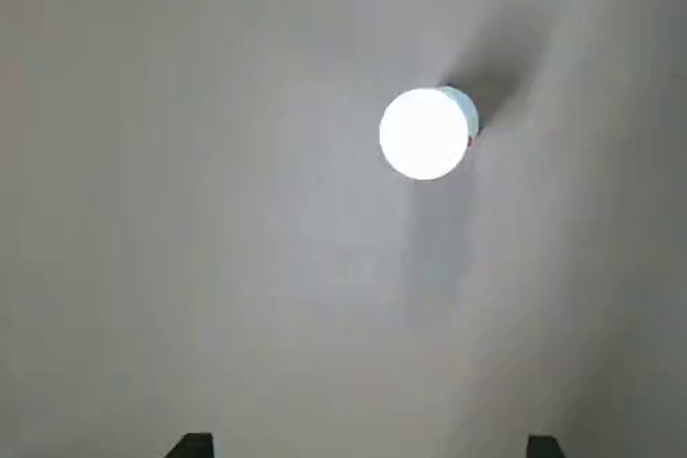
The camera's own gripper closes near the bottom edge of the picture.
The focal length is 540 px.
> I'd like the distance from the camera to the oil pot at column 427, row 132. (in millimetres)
360 mm
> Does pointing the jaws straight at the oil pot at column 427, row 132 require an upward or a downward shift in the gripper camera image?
Up
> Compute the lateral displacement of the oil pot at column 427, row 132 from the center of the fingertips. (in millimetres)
Right: 21 mm
